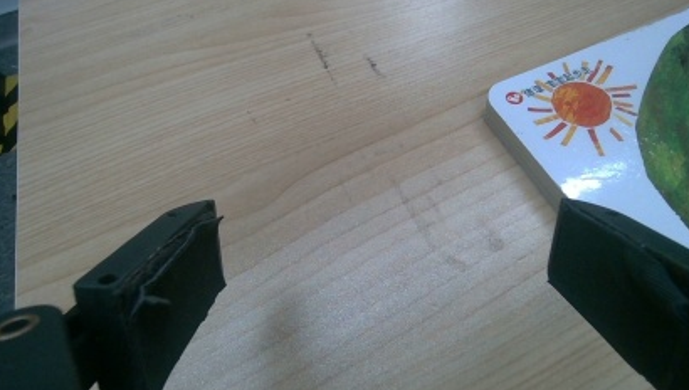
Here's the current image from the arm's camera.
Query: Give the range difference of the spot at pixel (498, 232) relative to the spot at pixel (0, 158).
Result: About -85.4 cm
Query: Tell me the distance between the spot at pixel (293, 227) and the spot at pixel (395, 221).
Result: About 3.9 cm
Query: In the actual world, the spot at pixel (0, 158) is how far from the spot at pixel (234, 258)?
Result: About 123.9 cm
